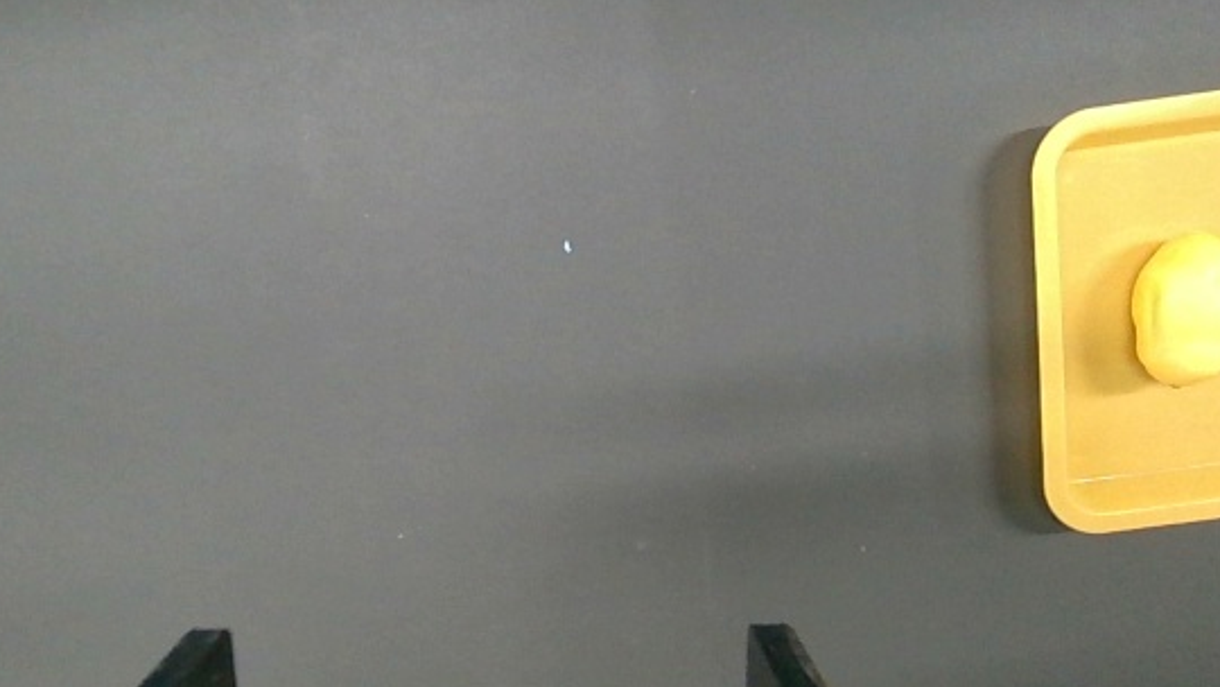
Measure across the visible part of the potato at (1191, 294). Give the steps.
Actual size ≈ 8.9 cm
Edges: (1191, 233), (1191, 383)
Size in the image = 383 − 233 = 150 px
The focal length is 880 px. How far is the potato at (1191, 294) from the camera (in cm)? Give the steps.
Depth = focal length × actual size ÷ size in the image = 880 × 8.9 ÷ 150 = 52.2 cm
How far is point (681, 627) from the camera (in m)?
0.592
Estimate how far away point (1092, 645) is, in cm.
59.2
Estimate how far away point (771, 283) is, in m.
0.554
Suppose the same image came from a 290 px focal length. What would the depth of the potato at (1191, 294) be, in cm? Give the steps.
Depth = focal length × actual size ÷ size in the image = 290 × 8.9 ÷ 150 = 17.2 cm
